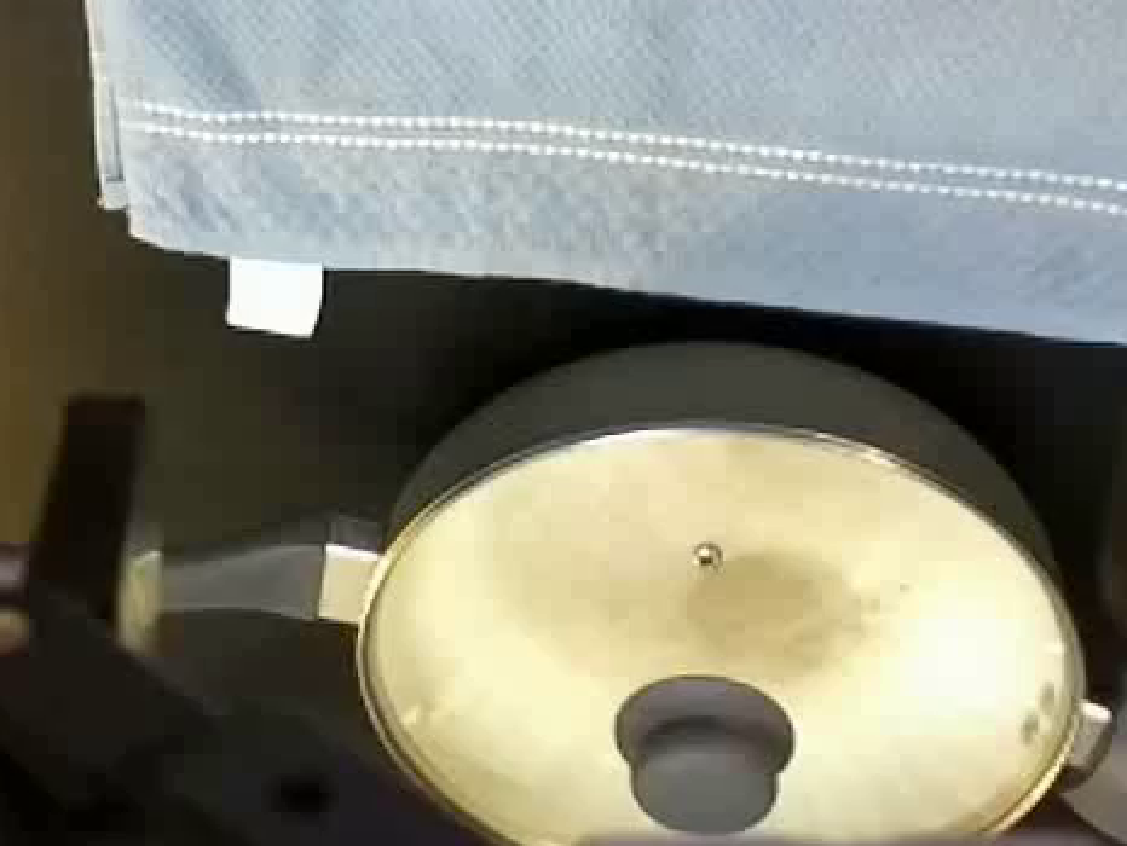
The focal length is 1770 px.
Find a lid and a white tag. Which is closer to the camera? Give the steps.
Lid: pixel (746, 559), depth ≈ 62.1 cm
White tag: pixel (272, 293), depth ≈ 68.5 cm
Compare the depths: 62.1 < 68.5
Closer: lid
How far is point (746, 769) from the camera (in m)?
0.629
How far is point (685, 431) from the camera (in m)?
0.602
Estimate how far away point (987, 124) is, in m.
0.589
